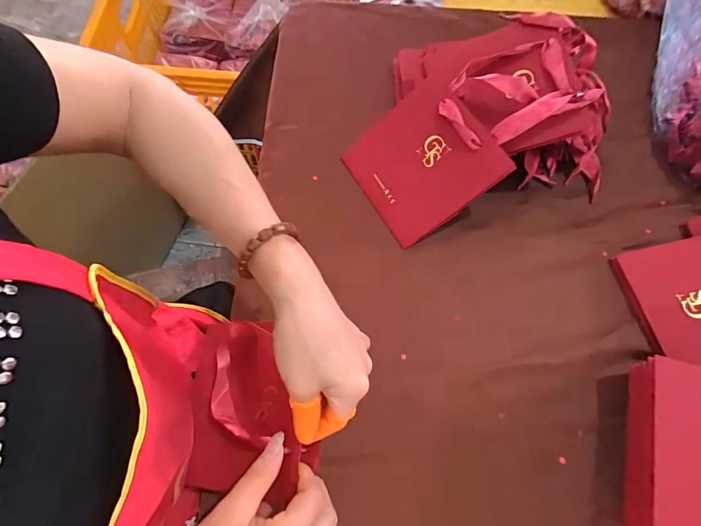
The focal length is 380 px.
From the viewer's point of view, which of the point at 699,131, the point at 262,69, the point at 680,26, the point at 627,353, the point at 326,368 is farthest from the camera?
the point at 262,69

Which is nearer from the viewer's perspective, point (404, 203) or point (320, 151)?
point (404, 203)

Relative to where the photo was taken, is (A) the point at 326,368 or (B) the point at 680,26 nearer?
(A) the point at 326,368

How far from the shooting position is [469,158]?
0.387 meters

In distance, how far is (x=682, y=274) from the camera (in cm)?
39.5

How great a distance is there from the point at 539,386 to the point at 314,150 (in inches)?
14.15

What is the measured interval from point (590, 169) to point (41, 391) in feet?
1.758

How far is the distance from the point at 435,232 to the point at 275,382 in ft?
0.763

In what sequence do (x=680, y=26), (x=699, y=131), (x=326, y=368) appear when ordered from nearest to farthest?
(x=326, y=368) < (x=699, y=131) < (x=680, y=26)

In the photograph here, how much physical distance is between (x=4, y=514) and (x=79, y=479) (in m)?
0.027

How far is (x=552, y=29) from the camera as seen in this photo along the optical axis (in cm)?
39.4

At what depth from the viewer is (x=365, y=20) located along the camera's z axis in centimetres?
54.9

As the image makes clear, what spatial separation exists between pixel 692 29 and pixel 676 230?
0.271 metres

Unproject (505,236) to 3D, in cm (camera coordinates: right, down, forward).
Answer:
(17.6, -3.0, 42.6)

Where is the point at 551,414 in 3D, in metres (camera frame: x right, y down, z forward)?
(0.192, 0.145, 0.359)

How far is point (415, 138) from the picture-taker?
0.412 m

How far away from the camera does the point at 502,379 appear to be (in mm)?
371

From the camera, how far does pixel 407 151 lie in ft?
1.368

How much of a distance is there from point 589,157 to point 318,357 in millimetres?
411

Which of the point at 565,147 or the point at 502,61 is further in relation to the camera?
the point at 565,147

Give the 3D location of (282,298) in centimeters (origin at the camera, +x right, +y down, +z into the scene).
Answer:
(-4.2, 2.2, 23.5)

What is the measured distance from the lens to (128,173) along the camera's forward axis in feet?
2.158

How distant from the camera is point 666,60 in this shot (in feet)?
1.627
